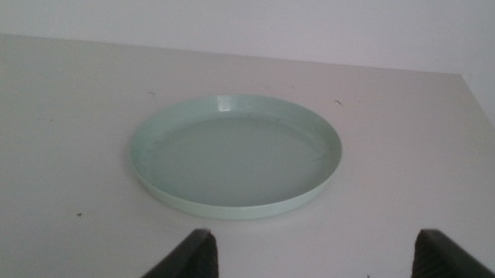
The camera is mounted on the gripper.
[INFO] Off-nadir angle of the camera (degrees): 59
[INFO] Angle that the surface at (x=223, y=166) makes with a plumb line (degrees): 89
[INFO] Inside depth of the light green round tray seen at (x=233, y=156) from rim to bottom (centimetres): 1.6
